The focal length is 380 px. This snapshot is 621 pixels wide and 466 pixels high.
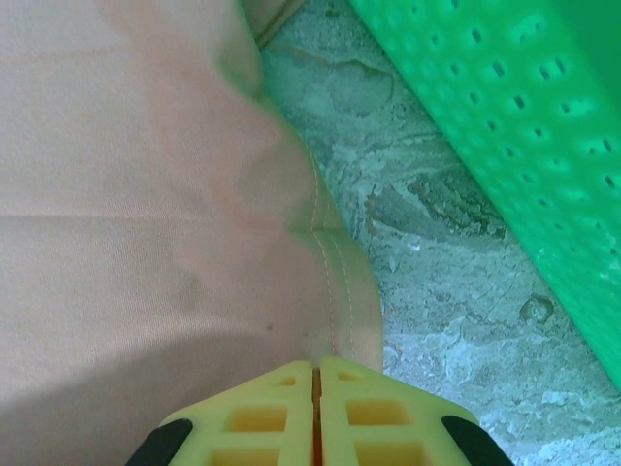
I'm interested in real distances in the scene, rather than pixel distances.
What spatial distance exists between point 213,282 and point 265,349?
0.090ft

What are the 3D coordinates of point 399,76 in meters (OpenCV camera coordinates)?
(0.029, -0.052, 0.125)

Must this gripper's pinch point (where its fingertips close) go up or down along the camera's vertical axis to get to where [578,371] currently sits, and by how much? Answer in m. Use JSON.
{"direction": "down", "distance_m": 0.018}

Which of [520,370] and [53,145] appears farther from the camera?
[520,370]

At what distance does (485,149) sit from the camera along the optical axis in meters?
0.10

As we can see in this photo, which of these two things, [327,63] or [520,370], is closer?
[327,63]

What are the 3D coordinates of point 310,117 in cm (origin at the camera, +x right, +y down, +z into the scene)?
(-0.1, -3.7, 12.0)

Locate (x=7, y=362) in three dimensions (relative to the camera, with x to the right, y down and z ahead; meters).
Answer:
(-0.088, 0.037, 0.108)

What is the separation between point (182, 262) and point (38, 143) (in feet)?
0.17

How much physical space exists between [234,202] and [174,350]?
1.99 inches

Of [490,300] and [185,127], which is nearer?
[185,127]

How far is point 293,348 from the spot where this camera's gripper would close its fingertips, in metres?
0.03

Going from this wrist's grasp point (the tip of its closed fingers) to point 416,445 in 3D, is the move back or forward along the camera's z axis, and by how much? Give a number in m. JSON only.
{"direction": "back", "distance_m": 0.035}

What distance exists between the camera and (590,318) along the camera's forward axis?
0.373 feet

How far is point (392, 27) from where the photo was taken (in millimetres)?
96

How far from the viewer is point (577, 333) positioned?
0.476ft

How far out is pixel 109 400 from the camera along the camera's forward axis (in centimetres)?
11.6

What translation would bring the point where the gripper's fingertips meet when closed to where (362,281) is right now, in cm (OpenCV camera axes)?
(1.6, -2.0, 3.1)

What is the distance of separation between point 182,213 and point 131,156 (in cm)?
2.2

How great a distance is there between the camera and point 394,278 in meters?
0.13

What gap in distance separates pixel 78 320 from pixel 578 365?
17.9cm

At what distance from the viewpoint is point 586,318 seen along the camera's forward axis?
11.7cm

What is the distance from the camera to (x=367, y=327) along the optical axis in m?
0.13

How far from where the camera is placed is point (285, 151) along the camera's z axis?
0.12m

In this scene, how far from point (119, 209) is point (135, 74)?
0.04 metres
